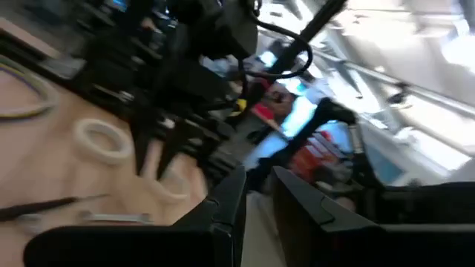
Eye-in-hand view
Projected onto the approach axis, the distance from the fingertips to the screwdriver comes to 5.1 inches.
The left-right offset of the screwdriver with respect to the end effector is 10.6 inches left.
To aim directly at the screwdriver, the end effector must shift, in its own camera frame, down.
